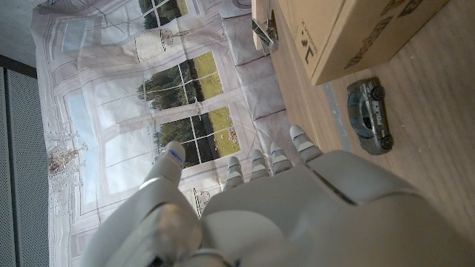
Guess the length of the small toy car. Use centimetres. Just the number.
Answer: 7.0
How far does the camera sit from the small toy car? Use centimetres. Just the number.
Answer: 16.1
